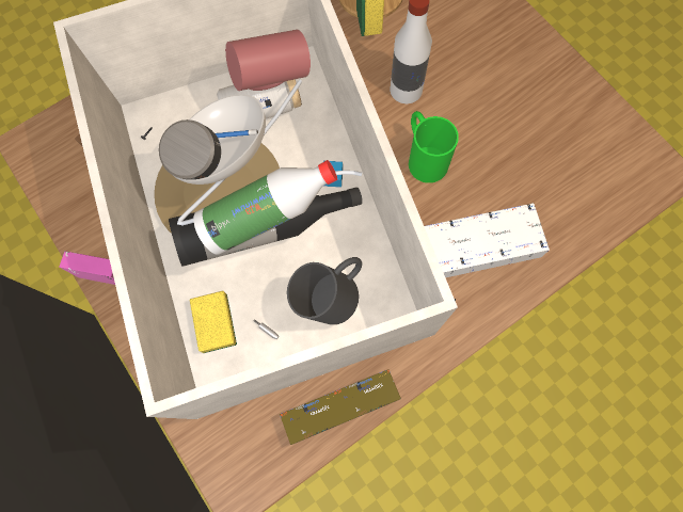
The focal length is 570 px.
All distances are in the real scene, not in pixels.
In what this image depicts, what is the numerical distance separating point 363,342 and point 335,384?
0.678 ft

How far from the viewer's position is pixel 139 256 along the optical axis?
835 millimetres

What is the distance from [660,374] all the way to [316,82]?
1.48 m

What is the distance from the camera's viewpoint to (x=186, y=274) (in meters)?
0.96

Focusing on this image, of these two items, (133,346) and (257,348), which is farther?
(257,348)

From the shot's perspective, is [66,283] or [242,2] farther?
[66,283]

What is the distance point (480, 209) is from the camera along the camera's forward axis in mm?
982

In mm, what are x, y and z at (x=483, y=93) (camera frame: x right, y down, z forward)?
(262, -299, 1047)

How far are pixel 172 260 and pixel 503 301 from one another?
21.90 inches

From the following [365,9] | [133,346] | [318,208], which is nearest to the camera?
[133,346]

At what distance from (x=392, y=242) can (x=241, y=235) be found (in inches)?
10.84

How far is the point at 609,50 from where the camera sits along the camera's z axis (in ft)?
7.10

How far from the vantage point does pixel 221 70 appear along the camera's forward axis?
1061 mm

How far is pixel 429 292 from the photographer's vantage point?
785 mm

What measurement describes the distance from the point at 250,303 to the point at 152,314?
0.18 metres

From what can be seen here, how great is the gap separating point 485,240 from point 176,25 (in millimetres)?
607

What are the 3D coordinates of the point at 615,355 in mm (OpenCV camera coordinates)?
(881, 321, 1836)

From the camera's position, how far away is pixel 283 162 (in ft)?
3.33

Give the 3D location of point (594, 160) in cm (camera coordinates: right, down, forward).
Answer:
(44.5, -16.8, 100.3)

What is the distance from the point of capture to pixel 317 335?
923 mm

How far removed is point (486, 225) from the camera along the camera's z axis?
92.8 centimetres

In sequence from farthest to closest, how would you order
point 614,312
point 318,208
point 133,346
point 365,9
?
point 614,312 > point 365,9 > point 318,208 > point 133,346
